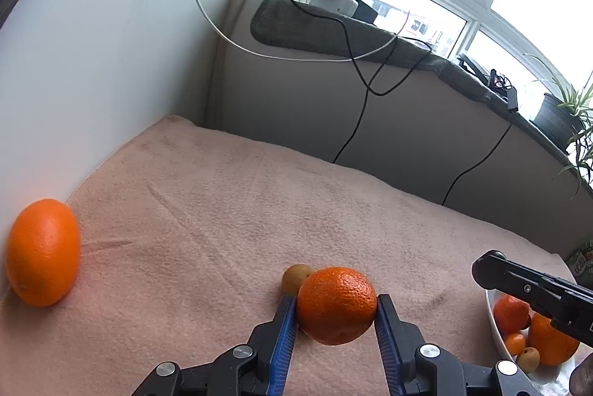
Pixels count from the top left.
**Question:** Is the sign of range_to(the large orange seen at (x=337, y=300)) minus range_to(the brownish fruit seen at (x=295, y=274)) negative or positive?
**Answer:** Negative

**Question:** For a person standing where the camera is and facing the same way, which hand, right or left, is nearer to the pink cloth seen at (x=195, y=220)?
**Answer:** Left

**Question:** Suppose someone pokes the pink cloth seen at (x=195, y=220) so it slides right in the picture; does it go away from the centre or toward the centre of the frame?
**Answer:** Toward the centre

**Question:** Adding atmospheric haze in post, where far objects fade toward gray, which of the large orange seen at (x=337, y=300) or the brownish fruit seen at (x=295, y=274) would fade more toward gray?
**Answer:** The brownish fruit

